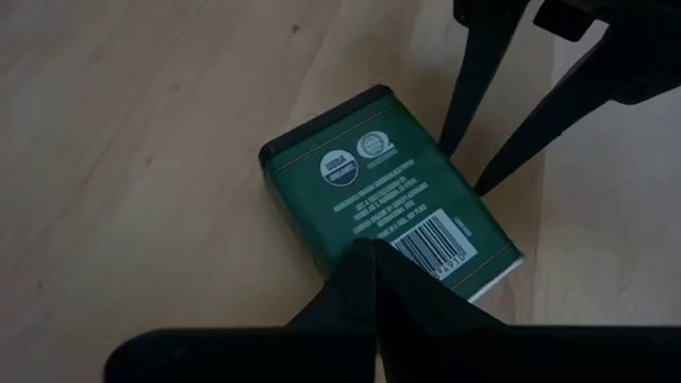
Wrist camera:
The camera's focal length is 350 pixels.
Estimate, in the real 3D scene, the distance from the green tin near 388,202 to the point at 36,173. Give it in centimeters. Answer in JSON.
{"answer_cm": 12.4}
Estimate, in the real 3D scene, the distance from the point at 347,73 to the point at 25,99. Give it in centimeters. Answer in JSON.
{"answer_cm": 12.8}
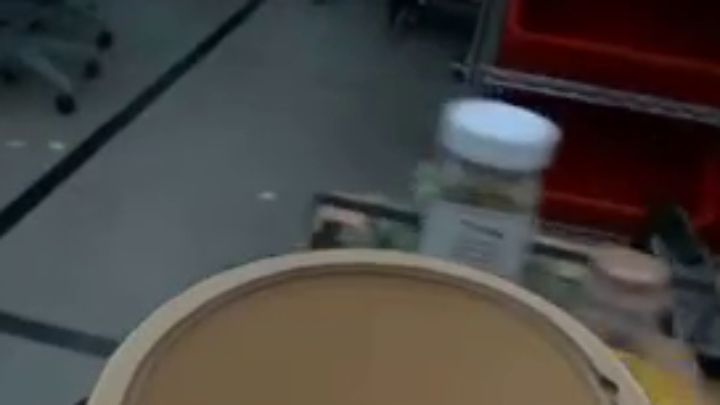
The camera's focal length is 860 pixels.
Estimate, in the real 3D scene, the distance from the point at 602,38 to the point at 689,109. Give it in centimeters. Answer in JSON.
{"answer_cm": 23.9}
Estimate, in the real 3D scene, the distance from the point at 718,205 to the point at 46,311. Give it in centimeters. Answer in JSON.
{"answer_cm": 153.5}
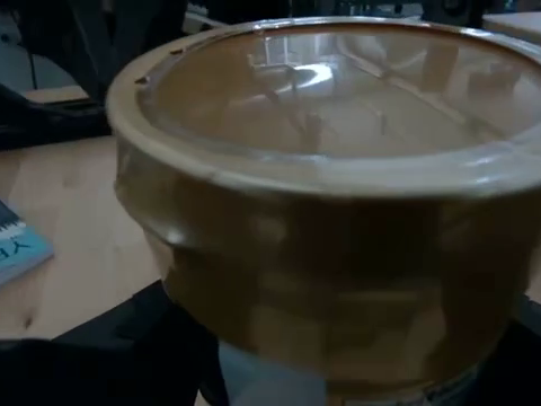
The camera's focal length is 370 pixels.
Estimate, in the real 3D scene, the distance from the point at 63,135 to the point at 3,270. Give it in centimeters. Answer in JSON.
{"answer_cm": 20.2}
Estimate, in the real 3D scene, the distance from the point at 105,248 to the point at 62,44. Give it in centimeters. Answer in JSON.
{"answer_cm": 15.0}
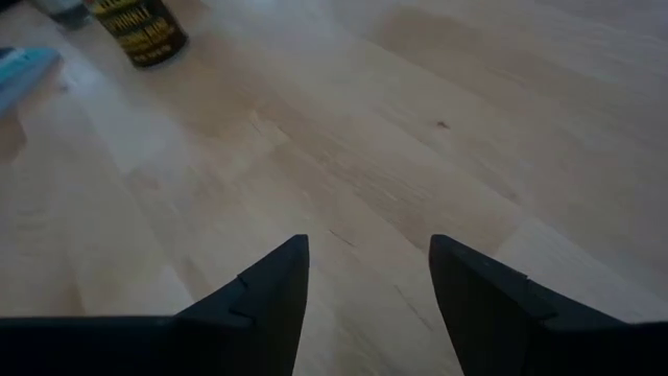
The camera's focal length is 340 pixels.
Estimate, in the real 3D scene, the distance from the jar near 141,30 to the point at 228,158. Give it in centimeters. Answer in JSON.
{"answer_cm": 12.6}
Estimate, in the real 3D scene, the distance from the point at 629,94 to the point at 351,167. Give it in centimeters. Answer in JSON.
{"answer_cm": 14.1}
